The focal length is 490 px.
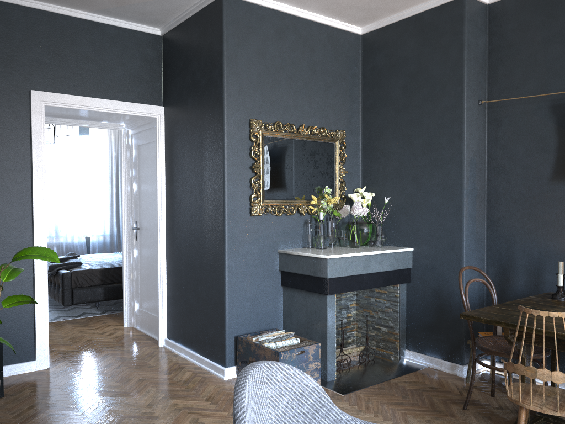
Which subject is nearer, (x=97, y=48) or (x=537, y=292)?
(x=537, y=292)

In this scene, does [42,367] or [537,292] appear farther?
[42,367]

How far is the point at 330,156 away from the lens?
173 inches

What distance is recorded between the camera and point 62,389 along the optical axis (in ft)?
11.8

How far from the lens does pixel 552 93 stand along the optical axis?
11.7 feet

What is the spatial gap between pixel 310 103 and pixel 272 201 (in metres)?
0.97

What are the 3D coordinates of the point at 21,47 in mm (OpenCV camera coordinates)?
(-2088, -1374, 3910)

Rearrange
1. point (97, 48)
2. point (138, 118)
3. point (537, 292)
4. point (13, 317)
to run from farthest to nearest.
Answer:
point (138, 118) > point (97, 48) > point (13, 317) > point (537, 292)

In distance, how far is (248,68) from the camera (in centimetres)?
387

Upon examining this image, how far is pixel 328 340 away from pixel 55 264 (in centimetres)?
394

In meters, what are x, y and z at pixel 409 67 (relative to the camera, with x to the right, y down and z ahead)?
(1.09, -1.30, 4.19)

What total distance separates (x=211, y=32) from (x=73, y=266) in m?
3.66

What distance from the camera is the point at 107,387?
3.63 metres

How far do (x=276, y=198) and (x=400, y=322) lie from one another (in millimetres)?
1508

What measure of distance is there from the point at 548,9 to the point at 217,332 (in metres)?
3.47

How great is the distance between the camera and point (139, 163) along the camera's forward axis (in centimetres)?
521

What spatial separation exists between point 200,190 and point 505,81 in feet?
8.46

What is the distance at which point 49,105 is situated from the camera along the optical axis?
404cm

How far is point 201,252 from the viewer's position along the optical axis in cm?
409

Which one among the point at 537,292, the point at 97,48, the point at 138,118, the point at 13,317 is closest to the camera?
the point at 537,292

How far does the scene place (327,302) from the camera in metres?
3.69

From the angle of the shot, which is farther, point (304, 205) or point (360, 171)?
point (360, 171)

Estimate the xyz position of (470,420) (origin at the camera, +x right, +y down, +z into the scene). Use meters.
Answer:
(1.17, 1.25, 3.04)
